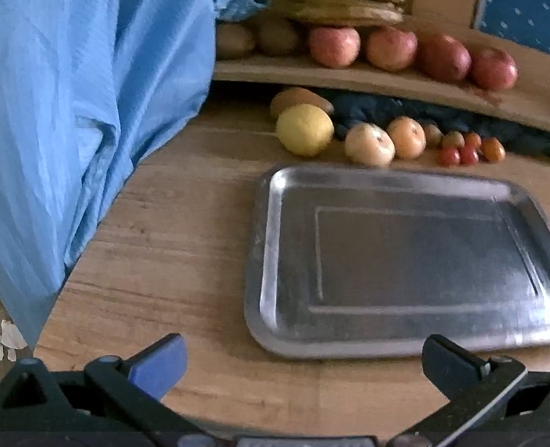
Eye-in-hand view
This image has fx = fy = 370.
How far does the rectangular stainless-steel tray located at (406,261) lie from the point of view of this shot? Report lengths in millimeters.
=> 296 mm
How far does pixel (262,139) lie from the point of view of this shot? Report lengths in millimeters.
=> 430 mm
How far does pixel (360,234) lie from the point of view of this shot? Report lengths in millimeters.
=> 317 mm
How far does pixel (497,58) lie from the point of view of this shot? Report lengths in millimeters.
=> 383 mm
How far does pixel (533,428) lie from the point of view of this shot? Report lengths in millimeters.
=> 50 mm
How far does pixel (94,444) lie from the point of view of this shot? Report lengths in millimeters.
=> 53 mm
